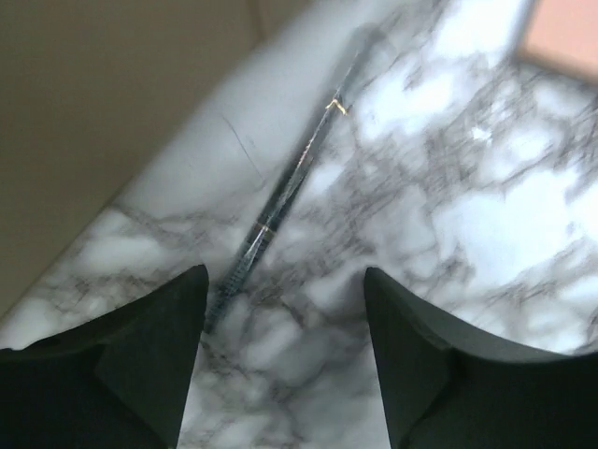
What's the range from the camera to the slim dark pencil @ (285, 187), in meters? about 0.16 m
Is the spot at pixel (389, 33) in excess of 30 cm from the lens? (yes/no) no
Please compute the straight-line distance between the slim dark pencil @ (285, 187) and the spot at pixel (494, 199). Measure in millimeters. about 89 mm
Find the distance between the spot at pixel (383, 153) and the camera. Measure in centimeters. about 16 cm
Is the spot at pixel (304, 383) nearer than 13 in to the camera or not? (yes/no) yes
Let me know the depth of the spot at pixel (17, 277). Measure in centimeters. about 14 cm
